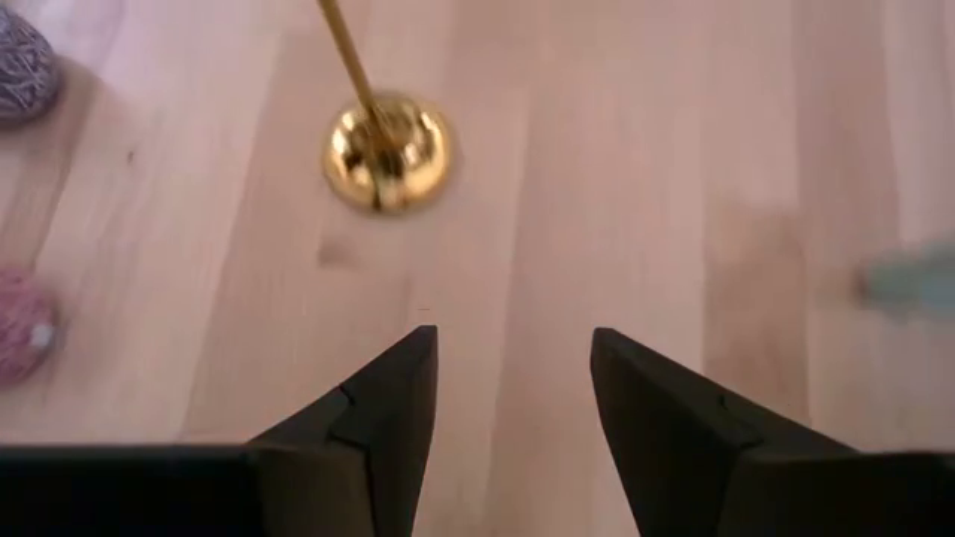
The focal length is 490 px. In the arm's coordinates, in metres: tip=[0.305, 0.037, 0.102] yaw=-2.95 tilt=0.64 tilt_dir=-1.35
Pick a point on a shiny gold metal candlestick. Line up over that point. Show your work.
Shiny gold metal candlestick: at (385, 161)
Where the gripper would land: (503, 378)
Gap right in the image ≈ -0.057 m
Gap up in the image ≈ 0.103 m
Image right, in the arm's axes = (cos(yaw), sin(yaw)) = (cos(-2.95), sin(-2.95)) = (-0.982, -0.190)
Image up, in the arm's axes = (-sin(yaw), cos(yaw)) = (0.190, -0.982)
Move = gap right × image right + gap up × image up = -0.057 × (-0.982, -0.190) + 0.103 × (0.190, -0.982) = (0.076, -0.090) m
Goal = tip + move = (0.305, 0.037) + (0.076, -0.090) = (0.381, -0.053) m
Length of the move = √(0.076² + (-0.090)²) = 0.118 m
Lined up before moving (within 0.02 m)? 0.118 ≥ 0.02, so no
